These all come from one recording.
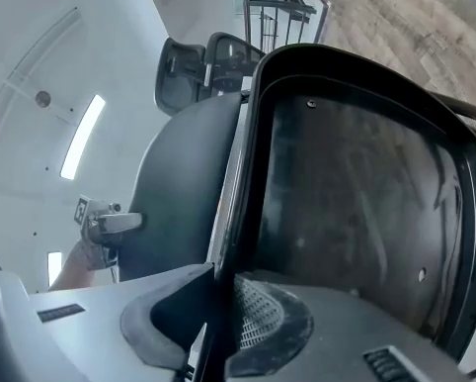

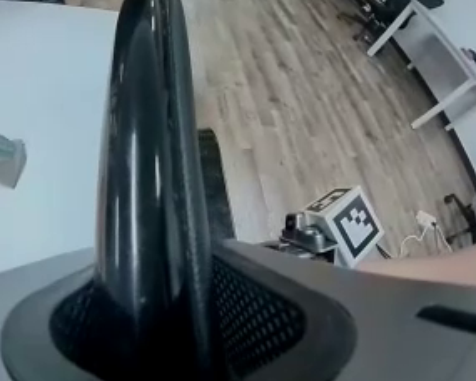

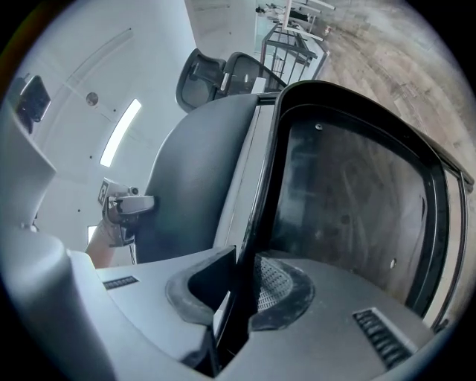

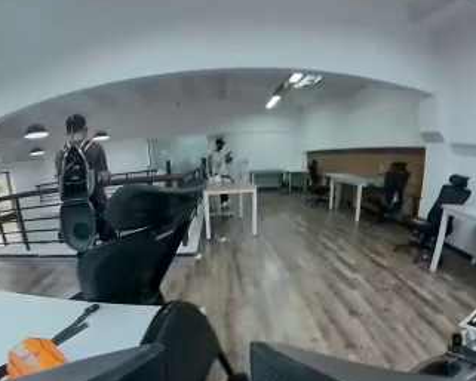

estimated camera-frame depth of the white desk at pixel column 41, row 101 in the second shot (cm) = 20.2
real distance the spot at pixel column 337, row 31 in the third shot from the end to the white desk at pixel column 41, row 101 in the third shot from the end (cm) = 297.0
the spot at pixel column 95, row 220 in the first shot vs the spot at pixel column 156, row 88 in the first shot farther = spot at pixel column 156, row 88 in the first shot
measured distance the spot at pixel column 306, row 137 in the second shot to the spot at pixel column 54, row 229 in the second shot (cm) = 147.0
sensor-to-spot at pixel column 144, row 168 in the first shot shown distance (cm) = 23.6
